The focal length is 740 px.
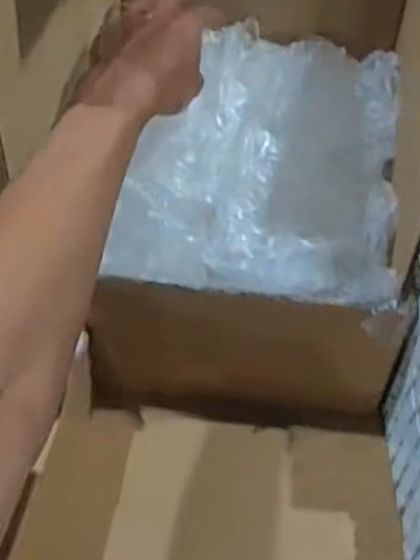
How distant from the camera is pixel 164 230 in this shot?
21.37 inches

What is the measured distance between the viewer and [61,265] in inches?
14.63

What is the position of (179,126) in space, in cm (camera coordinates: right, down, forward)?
(-2.5, -12.4, 58.7)

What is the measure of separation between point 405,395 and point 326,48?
0.980 feet

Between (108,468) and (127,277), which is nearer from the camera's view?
(127,277)

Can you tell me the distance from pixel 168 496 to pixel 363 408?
17.8cm

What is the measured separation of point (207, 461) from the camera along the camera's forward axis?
2.025ft

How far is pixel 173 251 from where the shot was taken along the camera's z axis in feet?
1.784

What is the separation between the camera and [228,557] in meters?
0.574

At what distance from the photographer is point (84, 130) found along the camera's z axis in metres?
0.416

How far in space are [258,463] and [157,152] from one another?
26.8 centimetres

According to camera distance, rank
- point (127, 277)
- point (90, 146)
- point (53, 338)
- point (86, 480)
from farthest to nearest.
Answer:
point (86, 480) > point (127, 277) > point (90, 146) > point (53, 338)

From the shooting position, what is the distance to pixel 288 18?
686mm

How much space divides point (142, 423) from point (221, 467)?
0.078 metres

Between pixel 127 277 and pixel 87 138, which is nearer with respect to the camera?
pixel 87 138

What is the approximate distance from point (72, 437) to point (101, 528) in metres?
0.082

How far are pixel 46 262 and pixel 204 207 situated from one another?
0.226 m

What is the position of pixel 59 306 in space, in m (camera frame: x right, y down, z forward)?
(-0.075, 0.013, 0.369)

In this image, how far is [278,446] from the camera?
628mm

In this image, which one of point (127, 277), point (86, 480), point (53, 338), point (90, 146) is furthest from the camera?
point (86, 480)

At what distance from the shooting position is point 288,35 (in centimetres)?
69.5

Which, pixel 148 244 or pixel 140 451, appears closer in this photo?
pixel 148 244

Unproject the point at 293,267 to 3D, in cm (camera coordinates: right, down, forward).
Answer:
(6.3, -0.9, 55.9)
